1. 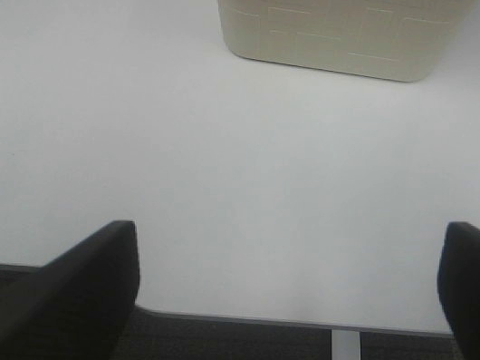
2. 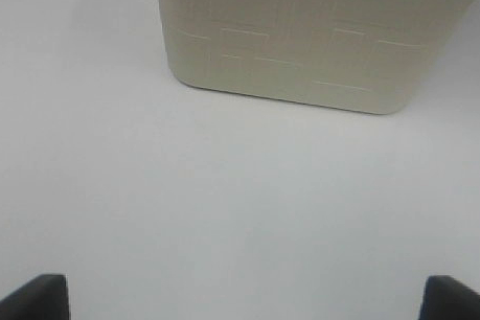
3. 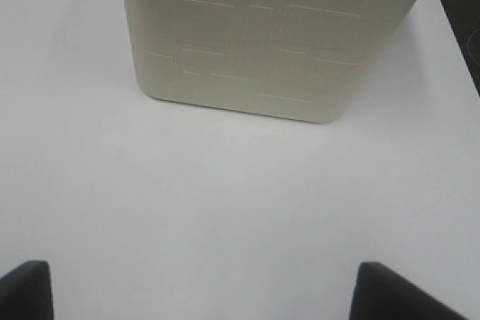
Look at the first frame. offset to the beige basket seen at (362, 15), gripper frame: right by 0.07 metres / up by 0.03 metres / forward by 0.29 metres
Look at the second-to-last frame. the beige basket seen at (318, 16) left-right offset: right by 0.06 metres
